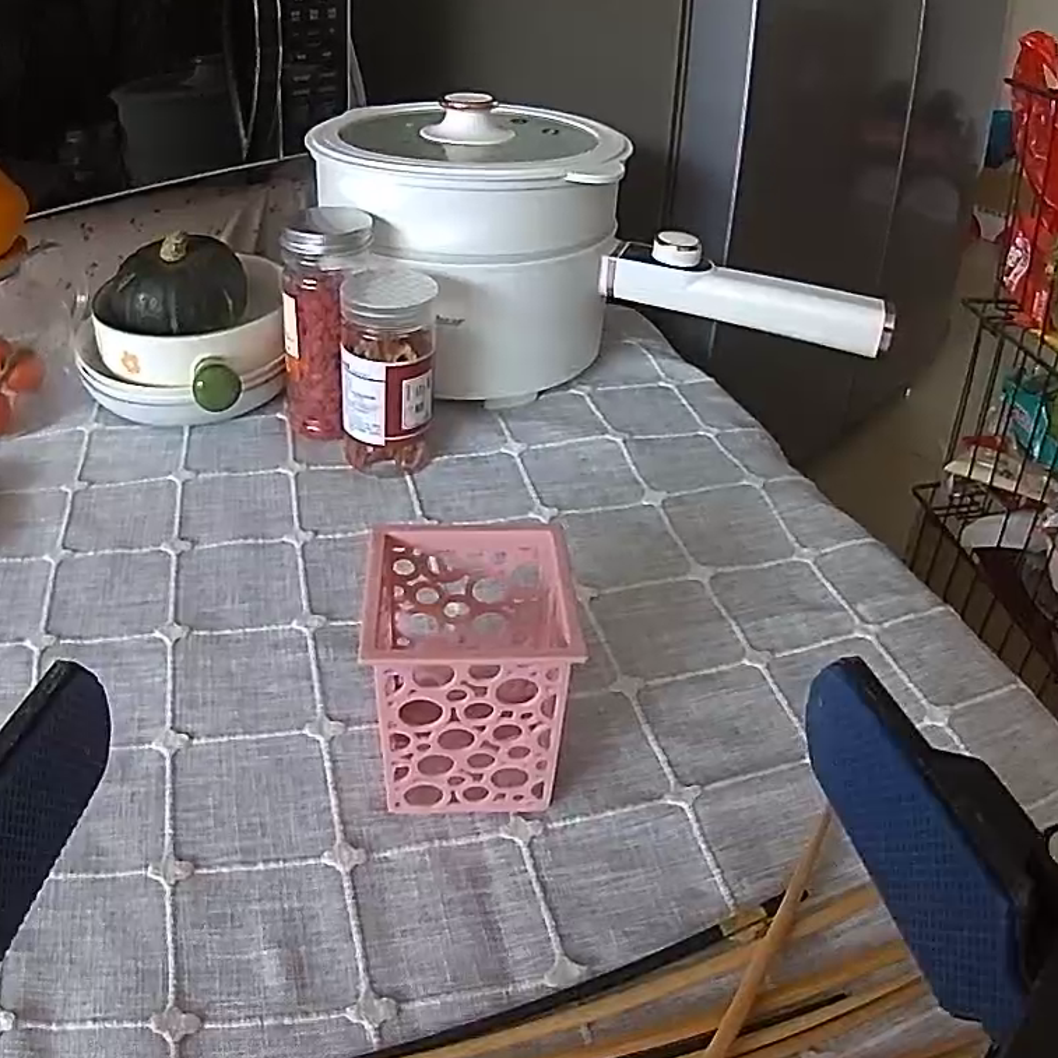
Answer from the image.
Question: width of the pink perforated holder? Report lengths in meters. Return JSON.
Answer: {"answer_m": 0.069}

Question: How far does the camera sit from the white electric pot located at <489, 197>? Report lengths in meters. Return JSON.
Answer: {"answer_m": 0.526}

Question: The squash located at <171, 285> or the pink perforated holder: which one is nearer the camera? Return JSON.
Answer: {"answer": "pink perforated holder"}

